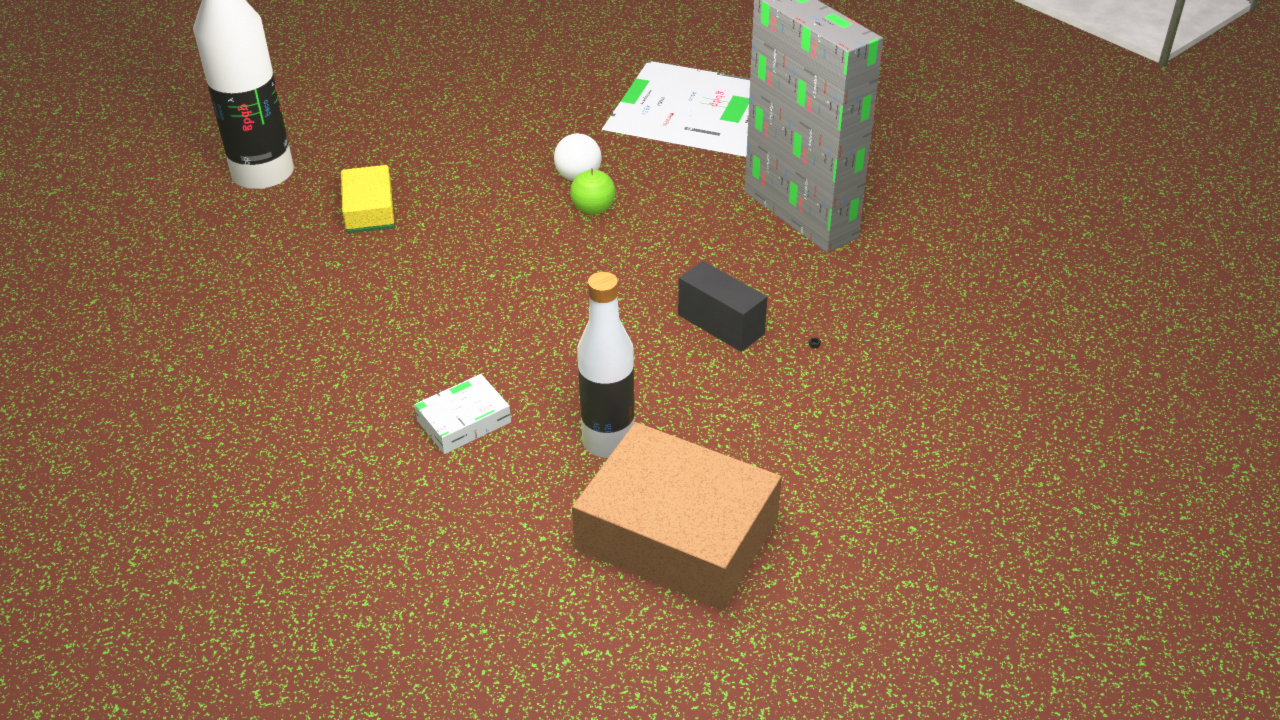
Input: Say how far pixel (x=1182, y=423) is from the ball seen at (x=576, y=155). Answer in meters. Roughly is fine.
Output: 0.9m
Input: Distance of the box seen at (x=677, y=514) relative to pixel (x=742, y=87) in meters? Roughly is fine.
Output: 0.9m
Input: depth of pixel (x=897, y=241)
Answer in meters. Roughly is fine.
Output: 1.8m
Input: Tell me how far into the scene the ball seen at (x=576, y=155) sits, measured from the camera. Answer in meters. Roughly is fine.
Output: 1.9m
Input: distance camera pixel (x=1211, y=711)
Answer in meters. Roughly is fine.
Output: 1.3m
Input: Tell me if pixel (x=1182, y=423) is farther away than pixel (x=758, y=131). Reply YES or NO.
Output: NO
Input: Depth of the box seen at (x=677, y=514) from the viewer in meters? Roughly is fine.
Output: 1.4m
